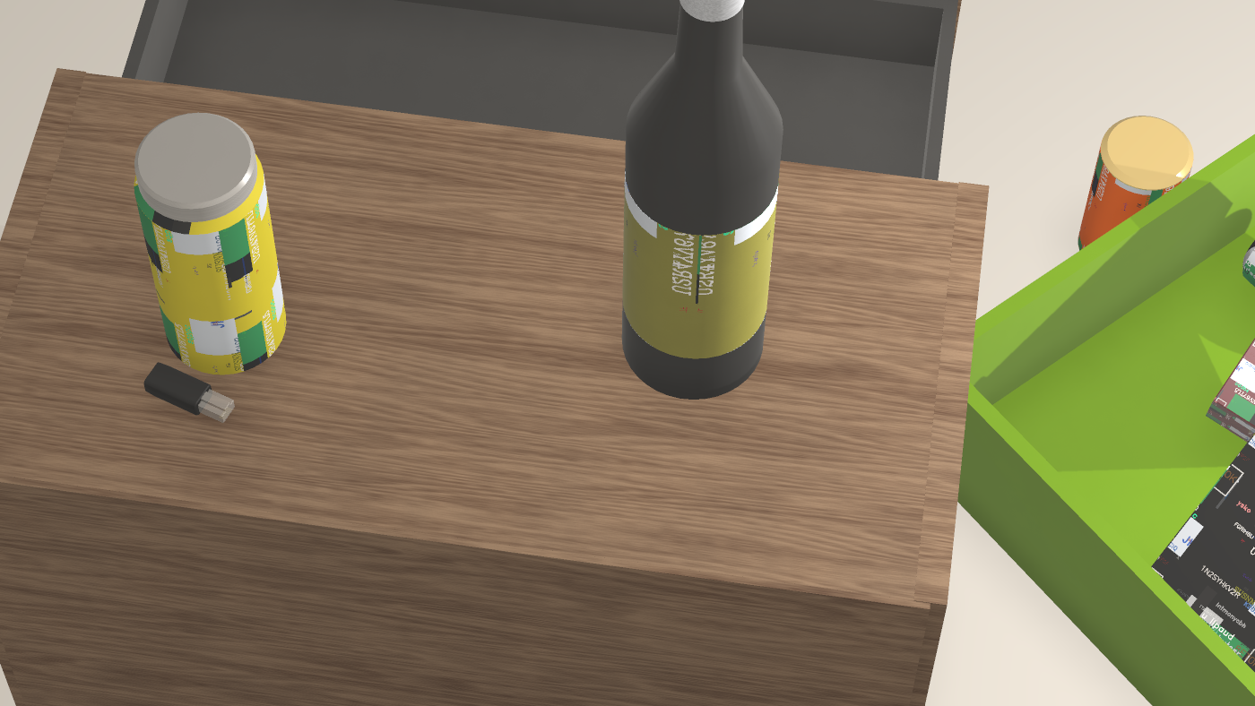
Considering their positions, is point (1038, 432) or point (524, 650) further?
point (1038, 432)

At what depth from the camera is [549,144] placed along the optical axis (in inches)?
63.80

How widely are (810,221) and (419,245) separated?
8.50 inches

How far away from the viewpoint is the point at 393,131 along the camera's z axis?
5.329 feet

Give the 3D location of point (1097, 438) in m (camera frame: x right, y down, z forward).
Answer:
(0.335, 0.061, 2.061)

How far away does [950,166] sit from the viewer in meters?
2.196

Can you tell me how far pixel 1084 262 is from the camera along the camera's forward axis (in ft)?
6.569

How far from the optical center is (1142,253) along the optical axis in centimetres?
205.5

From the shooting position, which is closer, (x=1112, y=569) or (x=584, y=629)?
(x=584, y=629)

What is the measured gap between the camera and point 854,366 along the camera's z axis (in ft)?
5.059

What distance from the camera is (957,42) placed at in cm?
226.2

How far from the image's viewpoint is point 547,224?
1.591 metres

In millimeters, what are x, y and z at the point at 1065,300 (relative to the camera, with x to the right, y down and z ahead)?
(307, -37, 2023)

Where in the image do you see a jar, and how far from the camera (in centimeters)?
[210, 243], 142.8 centimeters

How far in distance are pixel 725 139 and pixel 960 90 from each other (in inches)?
35.72

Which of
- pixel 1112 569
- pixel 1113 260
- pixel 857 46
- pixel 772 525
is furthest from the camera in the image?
pixel 1113 260

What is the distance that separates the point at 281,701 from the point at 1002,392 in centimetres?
64.2

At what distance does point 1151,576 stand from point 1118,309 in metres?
0.295
